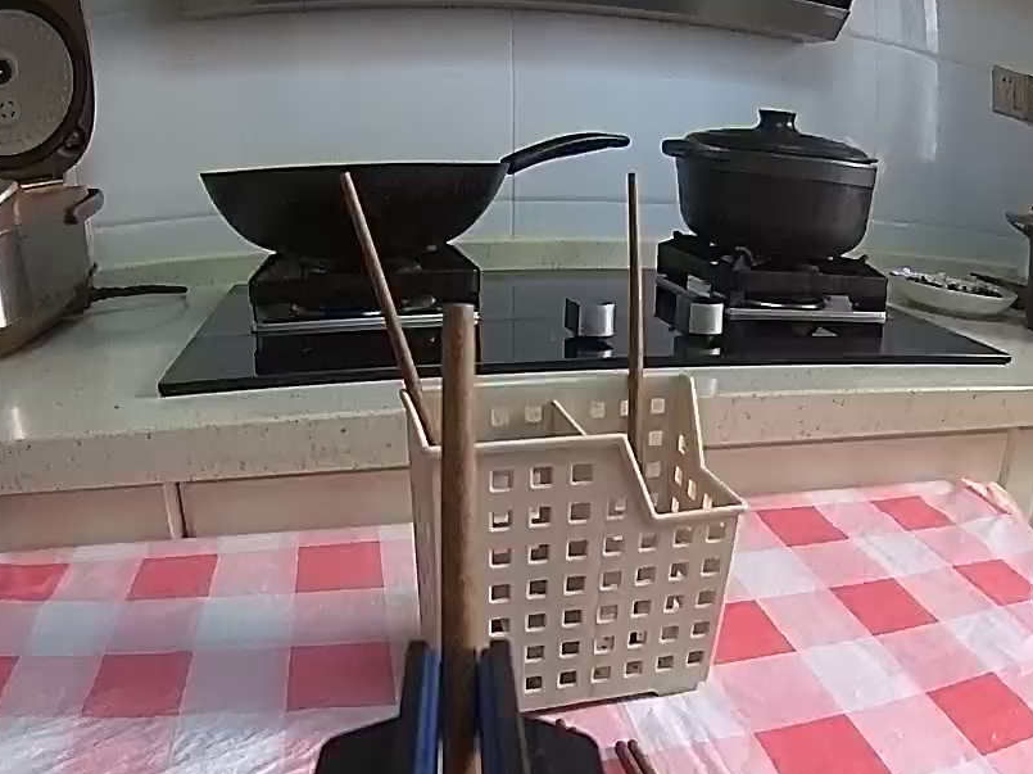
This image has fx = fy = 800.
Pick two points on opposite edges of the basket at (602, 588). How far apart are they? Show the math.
Physical size: about 16.4 cm
Edges: (605, 373), (610, 698)
Apparent size = sqrt((610 - 605)^2 + (698 - 373)^2) = 325 px
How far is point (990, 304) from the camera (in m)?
0.86
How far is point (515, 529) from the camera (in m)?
0.33
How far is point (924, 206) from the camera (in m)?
1.15
